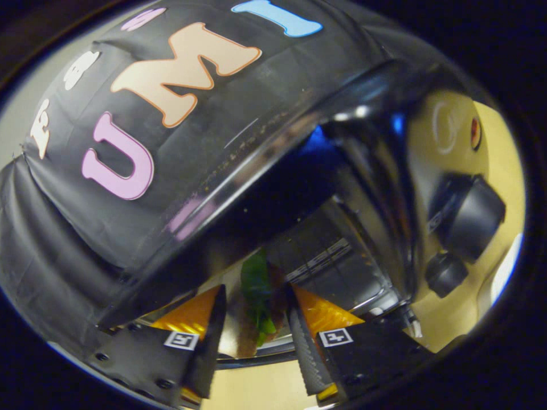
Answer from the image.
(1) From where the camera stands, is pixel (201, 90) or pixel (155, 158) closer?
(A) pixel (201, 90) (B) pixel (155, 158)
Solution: A
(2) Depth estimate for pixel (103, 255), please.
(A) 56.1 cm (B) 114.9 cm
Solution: A
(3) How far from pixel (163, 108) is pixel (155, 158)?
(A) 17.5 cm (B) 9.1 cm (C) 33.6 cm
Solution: A
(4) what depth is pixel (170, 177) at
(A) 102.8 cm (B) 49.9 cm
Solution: B
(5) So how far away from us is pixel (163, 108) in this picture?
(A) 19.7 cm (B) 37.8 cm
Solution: B
